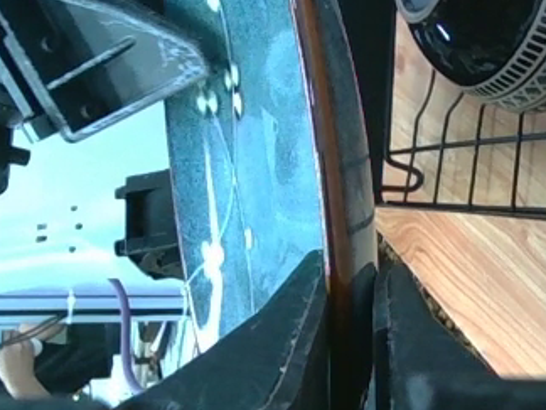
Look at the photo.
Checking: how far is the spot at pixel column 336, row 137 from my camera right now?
11.8 centimeters
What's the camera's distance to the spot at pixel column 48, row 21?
30.5 centimeters
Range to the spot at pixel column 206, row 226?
27.1 centimeters
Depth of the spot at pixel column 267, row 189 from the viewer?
20.9 centimeters
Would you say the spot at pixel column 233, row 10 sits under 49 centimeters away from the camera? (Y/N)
Y
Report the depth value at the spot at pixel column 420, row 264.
44.7 centimeters
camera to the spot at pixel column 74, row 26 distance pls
29.9 centimeters
